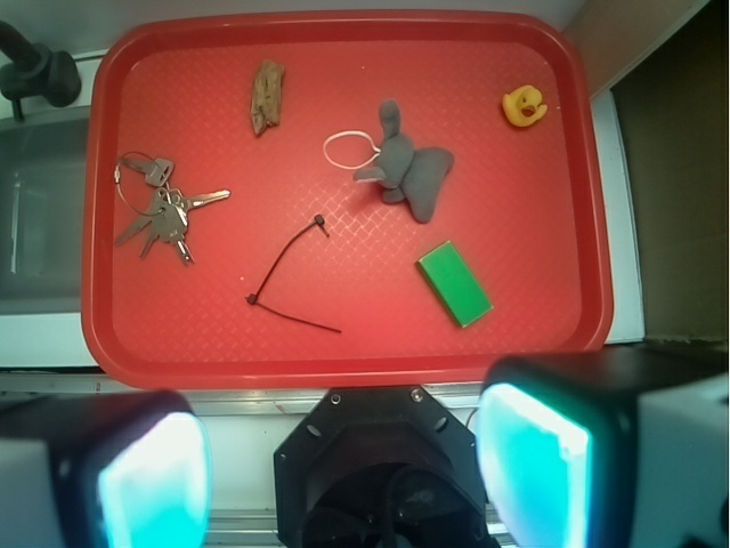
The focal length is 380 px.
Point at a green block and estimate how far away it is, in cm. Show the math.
Location: (455, 283)
Edges: (432, 250), (477, 318)
Apparent size = √((477 - 432)² + (318 - 250)²) = 82 px
Real size ≈ 6.3 cm
Depth = focal length × real size / apparent size = 380 × 6.3 / 82 = 29.2 cm
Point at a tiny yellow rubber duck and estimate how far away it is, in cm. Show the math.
Location: (525, 106)
Edges: (506, 116), (542, 97)
Apparent size = √((542 - 506)² + (116 - 97)²) = 41 px
Real size ≈ 3.3 cm
Depth = focal length × real size / apparent size = 380 × 3.3 / 41 = 30.6 cm
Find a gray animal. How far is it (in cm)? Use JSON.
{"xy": [413, 172], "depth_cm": 27.3}
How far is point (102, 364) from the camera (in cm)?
28.0
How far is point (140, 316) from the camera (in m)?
0.293
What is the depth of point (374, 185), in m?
0.305
